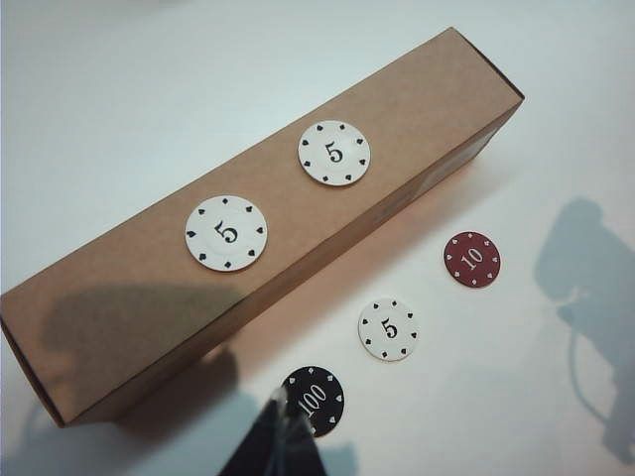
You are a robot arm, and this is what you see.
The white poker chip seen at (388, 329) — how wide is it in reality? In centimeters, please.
3.8 cm.
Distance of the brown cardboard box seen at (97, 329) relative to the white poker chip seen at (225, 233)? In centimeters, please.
6.9 cm.
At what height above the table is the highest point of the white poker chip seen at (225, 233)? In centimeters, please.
7.0 cm.
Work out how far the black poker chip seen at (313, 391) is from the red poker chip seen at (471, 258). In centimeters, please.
13.7 cm.
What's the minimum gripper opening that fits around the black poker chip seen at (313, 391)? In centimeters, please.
2.7 cm.
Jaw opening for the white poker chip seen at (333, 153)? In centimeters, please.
3.8 cm.
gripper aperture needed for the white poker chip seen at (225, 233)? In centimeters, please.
3.8 cm.
